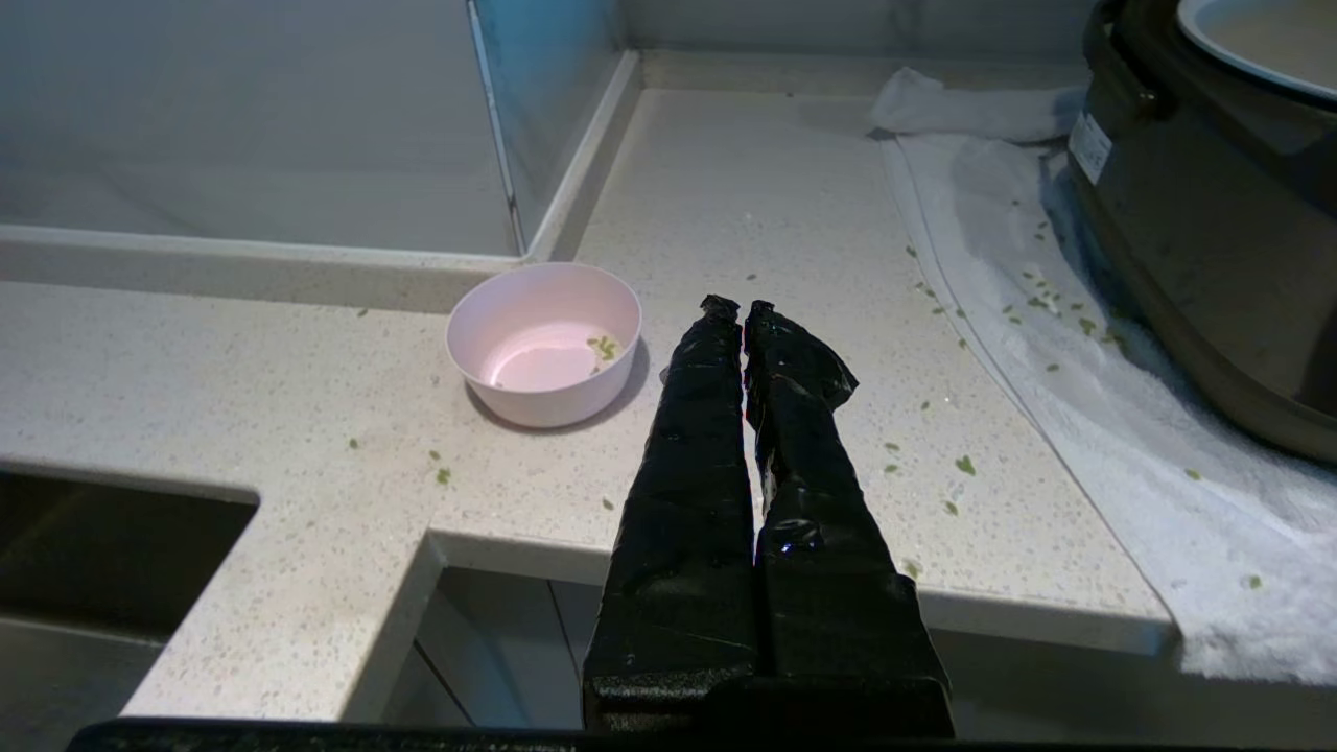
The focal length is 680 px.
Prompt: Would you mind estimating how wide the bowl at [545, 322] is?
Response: About 11.6 cm.

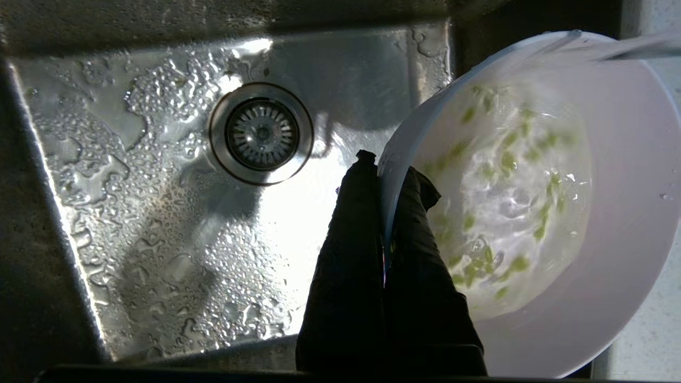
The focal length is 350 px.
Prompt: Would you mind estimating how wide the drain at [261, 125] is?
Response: About 11.0 cm.

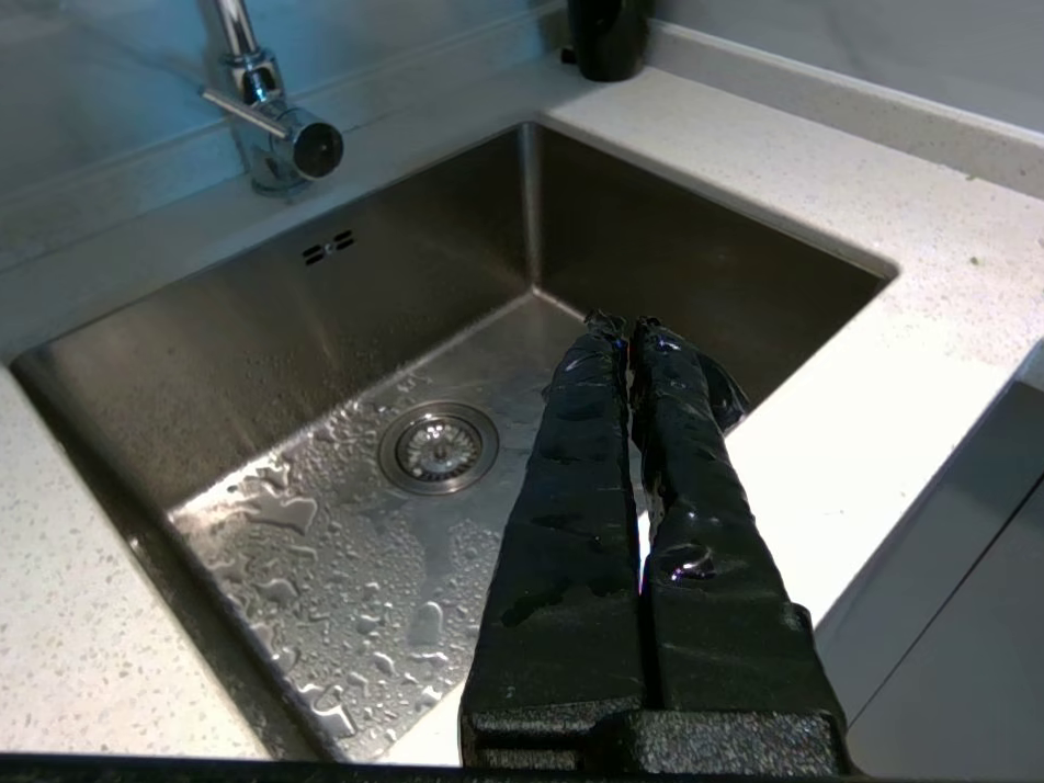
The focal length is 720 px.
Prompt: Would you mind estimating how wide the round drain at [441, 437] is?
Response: About 11.1 cm.

